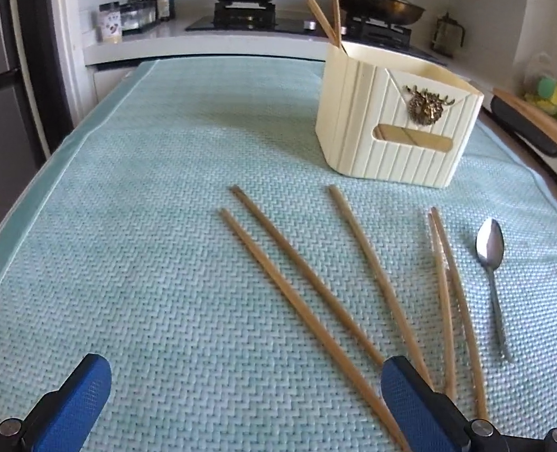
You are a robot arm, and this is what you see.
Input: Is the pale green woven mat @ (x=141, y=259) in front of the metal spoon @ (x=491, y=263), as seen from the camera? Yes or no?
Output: Yes.
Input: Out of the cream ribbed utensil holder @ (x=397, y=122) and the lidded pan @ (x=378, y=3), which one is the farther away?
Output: lidded pan
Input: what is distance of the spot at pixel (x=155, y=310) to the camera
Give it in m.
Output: 0.198
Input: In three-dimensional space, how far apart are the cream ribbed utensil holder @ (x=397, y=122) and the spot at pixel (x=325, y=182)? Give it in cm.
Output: 9.8
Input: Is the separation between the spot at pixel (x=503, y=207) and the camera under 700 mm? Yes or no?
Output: Yes.
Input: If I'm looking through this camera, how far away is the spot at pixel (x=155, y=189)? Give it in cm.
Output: 29.5
